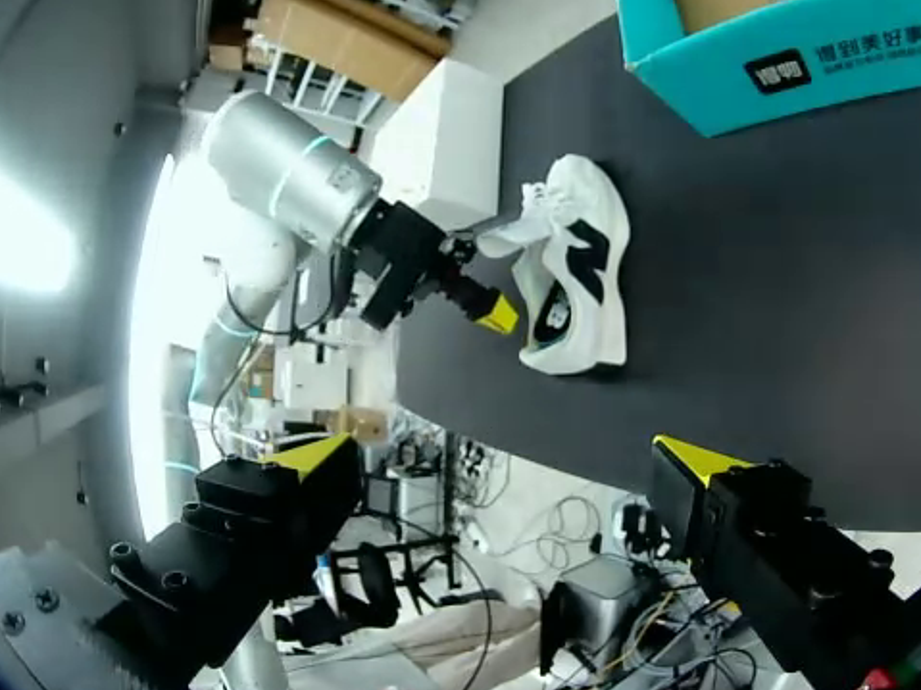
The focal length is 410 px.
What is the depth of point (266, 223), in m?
0.377
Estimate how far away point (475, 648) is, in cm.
102.0
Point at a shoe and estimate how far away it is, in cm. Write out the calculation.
Location: (570, 231)
Opposite edges: (536, 185), (602, 362)
Apparent size = √((602 − 536)² + (362 − 185)²) = 189 px
Real size ≈ 23.5 cm
Distance from the camera = focal length × real size / apparent size = 410 × 23.5 / 189 = 51.0 cm
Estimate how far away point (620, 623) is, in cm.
85.1
